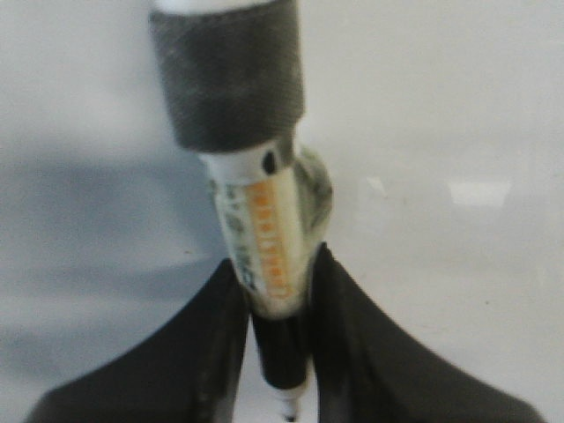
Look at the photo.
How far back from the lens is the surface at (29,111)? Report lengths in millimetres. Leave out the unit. 101
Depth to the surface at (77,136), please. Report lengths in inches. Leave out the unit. 4.1
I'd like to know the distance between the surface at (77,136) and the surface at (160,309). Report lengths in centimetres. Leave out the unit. 6.8
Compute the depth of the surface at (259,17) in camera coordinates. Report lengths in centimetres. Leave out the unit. 6.6
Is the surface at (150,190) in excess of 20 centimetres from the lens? no
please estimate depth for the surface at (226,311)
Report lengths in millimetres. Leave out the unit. 88
